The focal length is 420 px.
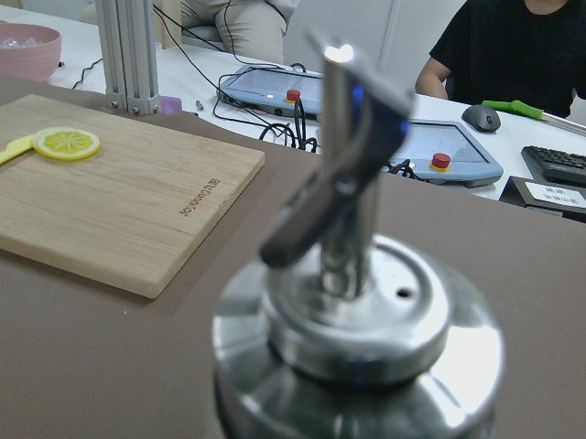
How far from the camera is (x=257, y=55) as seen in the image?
4.258ft

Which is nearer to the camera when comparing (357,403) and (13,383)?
(357,403)

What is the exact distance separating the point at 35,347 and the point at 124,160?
0.733ft

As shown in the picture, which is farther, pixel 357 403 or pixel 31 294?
pixel 31 294

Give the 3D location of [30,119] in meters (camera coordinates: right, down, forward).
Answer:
(-0.310, -0.116, 0.497)

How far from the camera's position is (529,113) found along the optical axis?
1.057 meters

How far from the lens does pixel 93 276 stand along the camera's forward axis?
324 millimetres

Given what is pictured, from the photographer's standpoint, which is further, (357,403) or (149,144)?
(149,144)

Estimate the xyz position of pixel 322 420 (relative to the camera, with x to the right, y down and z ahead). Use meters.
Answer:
(0.008, 0.058, 0.121)

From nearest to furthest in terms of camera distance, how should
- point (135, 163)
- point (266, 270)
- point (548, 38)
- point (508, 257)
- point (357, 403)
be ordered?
point (357, 403)
point (266, 270)
point (508, 257)
point (135, 163)
point (548, 38)

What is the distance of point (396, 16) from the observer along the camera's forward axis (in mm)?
2122

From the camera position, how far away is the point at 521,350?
31.8 cm

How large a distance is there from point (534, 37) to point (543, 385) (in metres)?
1.282

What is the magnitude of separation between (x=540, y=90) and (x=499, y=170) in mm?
784

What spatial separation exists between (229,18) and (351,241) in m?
1.467

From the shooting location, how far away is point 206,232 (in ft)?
1.242

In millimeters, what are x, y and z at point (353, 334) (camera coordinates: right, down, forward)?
(18, 35, 127)

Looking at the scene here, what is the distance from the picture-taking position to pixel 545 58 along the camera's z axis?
1265 millimetres

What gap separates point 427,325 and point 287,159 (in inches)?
16.10

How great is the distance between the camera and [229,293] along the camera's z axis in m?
0.163

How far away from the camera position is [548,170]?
2.516ft

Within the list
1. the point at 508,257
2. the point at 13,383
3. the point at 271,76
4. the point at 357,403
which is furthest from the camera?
the point at 271,76

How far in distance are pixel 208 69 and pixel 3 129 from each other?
0.702 m
